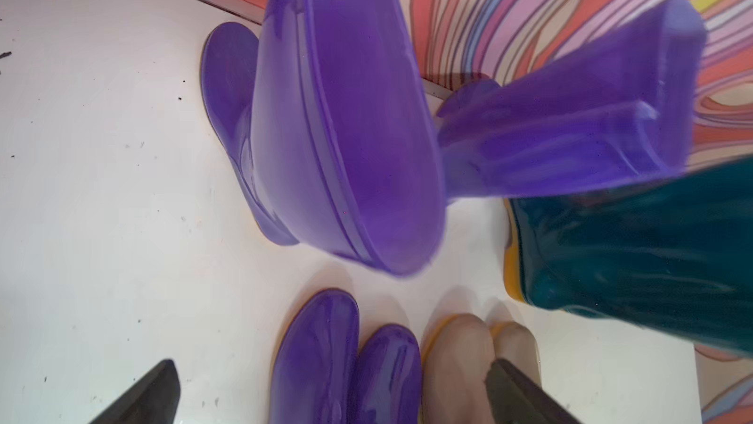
From the fingertips, how would one move along the gripper's axes to arrive at the purple boot seen at column 385, row 388? Answer in metres. Use signs: + is right and down and forward.
[0.06, 0.22, 0.15]
